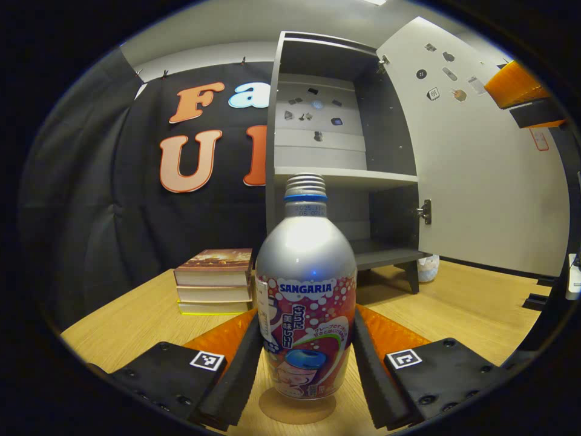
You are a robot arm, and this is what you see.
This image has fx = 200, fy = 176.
What distance is there between point x=419, y=326 and point x=143, y=189 (mm)? The vector from point x=419, y=326 to point x=143, y=189 has a length of 1130 mm.
Estimate the true distance between point x=465, y=272 and point x=213, y=349. Report lengths in mm. A string stretched from point x=465, y=272 to point x=213, y=349 would measure 719 mm.
Point x=253, y=303 to point x=150, y=175, how far (mm)? The distance separating point x=253, y=303 and point x=150, y=175 is roughly 804 mm.
Camera distance of point x=253, y=303 (mm)? The scene depth at point x=253, y=303 is 419 mm.
Work out how far point x=213, y=349 is from the camera's viewpoint. Report lengths in mm. The camera is separated from point x=213, y=349 by 72 mm.
